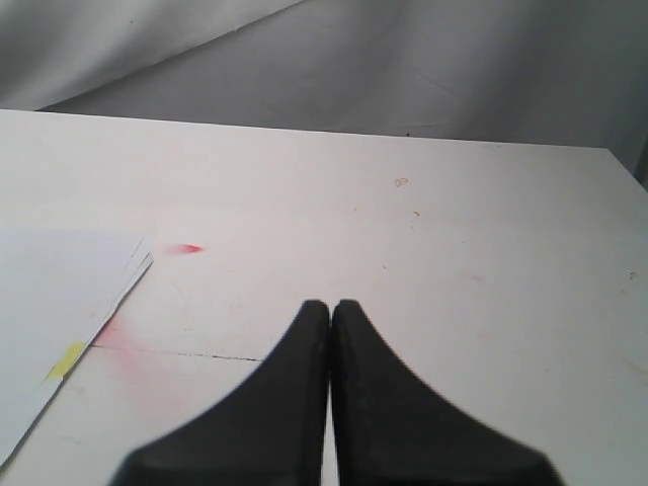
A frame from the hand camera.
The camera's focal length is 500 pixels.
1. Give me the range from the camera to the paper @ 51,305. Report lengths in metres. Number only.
0.372
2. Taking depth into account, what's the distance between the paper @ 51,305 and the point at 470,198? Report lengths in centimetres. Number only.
40.2
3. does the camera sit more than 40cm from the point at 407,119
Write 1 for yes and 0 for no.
1
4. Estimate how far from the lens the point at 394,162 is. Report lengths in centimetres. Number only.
60.2
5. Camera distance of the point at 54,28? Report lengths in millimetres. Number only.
869
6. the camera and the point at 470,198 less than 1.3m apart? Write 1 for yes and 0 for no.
1
